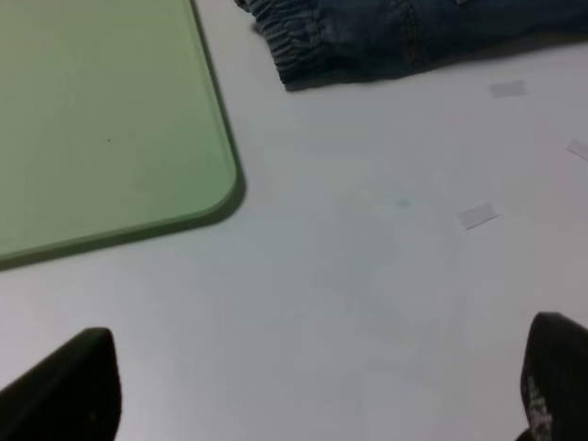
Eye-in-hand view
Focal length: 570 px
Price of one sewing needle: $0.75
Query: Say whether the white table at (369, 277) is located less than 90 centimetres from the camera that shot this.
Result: Yes.
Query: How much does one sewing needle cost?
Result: $0.75
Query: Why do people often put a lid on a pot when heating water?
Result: A lid keeps the heat in, so the water boils faster.
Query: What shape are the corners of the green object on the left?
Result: Rounded
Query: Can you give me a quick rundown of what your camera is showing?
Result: I'm looking down at a pale, whitish surface with a light green, flat object on the left and some dark blue denim-like fabric at the top. A few small grey patches are on the right side of the surface. Dark parts that look like my gripper show at the bottom corners.
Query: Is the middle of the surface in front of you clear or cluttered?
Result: The middle of the surface is mostly clear.
